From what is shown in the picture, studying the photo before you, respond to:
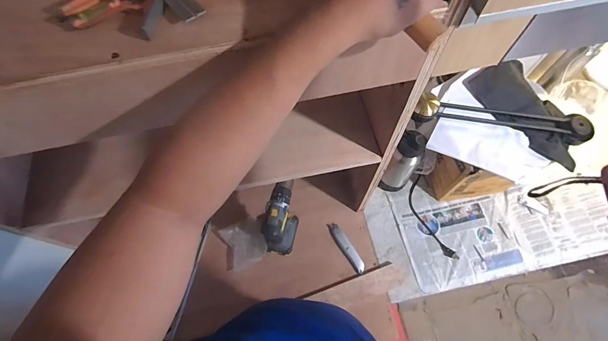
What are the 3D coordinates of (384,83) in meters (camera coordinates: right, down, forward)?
(0.104, -0.113, 0.419)

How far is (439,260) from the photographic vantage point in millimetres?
910

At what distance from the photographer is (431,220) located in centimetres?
96.0

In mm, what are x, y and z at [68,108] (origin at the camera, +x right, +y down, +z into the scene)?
(-257, -67, 353)

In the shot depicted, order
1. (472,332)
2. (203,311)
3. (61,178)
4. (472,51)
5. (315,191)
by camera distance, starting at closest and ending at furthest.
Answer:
(472,51) → (61,178) → (203,311) → (315,191) → (472,332)

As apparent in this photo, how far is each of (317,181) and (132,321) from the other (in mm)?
797

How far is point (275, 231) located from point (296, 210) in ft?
0.691

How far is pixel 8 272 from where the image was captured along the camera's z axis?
22.20 inches

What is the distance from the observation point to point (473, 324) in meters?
1.590

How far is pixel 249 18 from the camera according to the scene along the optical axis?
0.325 m

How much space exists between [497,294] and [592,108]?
1.097 m

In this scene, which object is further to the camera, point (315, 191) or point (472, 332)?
point (472, 332)

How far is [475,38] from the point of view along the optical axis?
1.248 ft

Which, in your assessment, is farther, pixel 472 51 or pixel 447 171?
pixel 447 171

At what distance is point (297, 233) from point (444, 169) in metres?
0.457

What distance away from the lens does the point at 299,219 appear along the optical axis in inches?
37.26

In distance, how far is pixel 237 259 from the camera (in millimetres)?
911

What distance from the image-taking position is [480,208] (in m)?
0.970

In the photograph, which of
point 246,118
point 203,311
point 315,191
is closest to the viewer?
point 246,118

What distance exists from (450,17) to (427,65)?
7.4cm

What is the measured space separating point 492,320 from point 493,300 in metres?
0.096

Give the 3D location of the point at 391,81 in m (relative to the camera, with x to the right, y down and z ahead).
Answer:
(0.114, -0.116, 0.420)

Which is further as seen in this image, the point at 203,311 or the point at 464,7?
the point at 203,311
